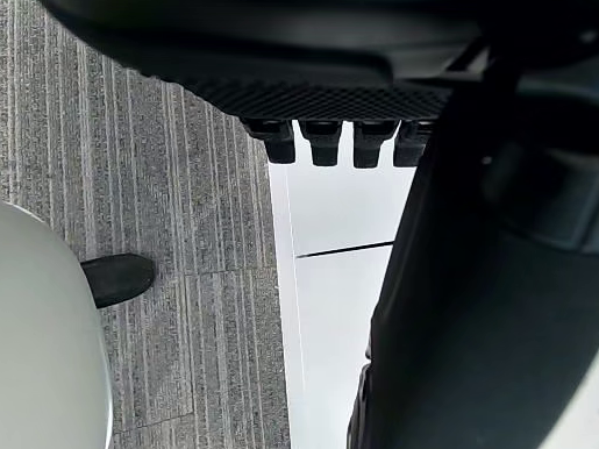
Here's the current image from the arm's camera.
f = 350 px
whats closer to the camera the point at (321, 360) or the point at (12, 125)
Answer: point at (321, 360)
Quick one: depth of the point at (107, 234), in cm? Number only.
Answer: 57.4
In this image, is the point at (2, 197) over 85 cm away from the camera?
Answer: no
How far from the camera would you say the point at (591, 79) is, in cm? Number only.
Answer: 3.8
Depth estimate for the point at (163, 234), please. [cm] Number only.
Answer: 59.6
How long would a straight line from the point at (2, 197) to the point at (12, 125) be, in cm? Number only.
Answer: 10.9
Looking at this photo, what's the depth of the point at (293, 346), in cm? Number only.
Answer: 57.9
Give the 3D distance separating the point at (591, 79) and the point at (107, 234). [cm] Number only.
Answer: 62.8
